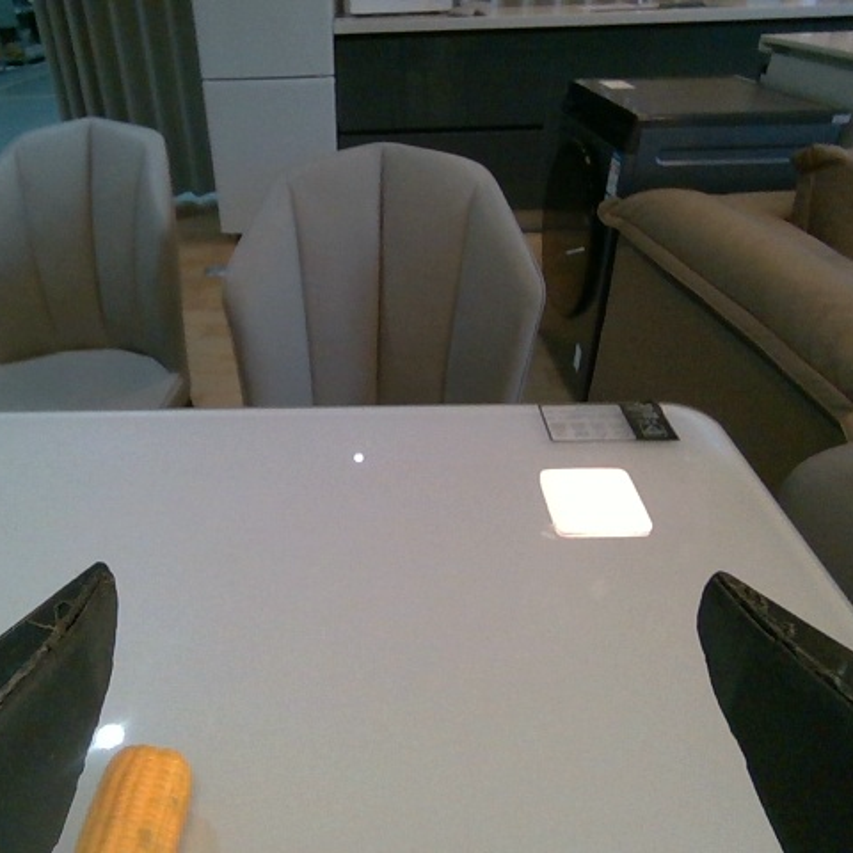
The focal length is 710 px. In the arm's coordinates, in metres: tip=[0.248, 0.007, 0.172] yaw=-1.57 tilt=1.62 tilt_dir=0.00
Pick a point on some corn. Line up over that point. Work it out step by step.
Corn: at (137, 816)
Going straight down, the gripper lands: below the picture
Error right in the picture ~ -0.130 m
Error up in the picture ~ 0.161 m
Picture right, in the arm's axes = (cos(yaw), sin(yaw)) = (cos(-1.57), sin(-1.57)) = (0.001, -1.000)
Picture up, in the arm's axes = (-sin(yaw), cos(yaw)) = (1.000, 0.001)
Move = error right * picture right + error up * picture up = -0.130 * (0.001, -1.000) + 0.161 * (1.000, 0.001) = (0.161, 0.130) m
Target = tip + move = (0.248, 0.007) + (0.161, 0.130) = (0.409, 0.137) m
Distance to move = sqrt(0.161**2 + 0.130**2) = 0.207 m
Lined up before the move (within 0.02 m)? 0.207 >= 0.02, so no
